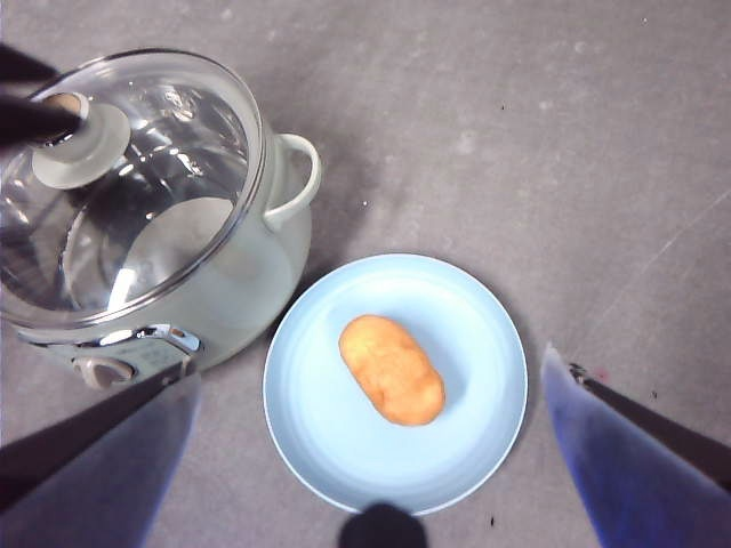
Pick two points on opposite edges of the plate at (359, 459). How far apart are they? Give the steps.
Actual size ≈ 18.9 cm
Edge pixels: (389, 501), (402, 255)
Size in pixels = sqrt((402 - 389)^2 + (501 - 255)^2) = 246 px
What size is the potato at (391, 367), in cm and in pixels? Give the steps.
Actual size ≈ 8.8 cm
Edge pixels: (358, 318), (428, 422)
Size in pixels = sqrt((428 - 358)^2 + (422 - 318)^2) = 125 px
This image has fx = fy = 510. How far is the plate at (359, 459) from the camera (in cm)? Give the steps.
Depth = focal length * actual size / size in pixels = 510 * 18.9 / 246 = 39.2 cm
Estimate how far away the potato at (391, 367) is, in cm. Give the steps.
Depth = focal length * actual size / size in pixels = 510 * 8.8 / 125 = 35.9 cm
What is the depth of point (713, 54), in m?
0.498
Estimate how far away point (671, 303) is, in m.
0.401
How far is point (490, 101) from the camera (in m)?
0.520
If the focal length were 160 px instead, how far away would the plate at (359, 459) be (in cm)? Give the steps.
Depth = focal length * actual size / size in pixels = 160 * 18.9 / 246 = 12.3 cm
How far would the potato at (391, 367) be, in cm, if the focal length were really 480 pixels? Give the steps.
Depth = focal length * actual size / size in pixels = 480 * 8.8 / 125 = 33.8 cm
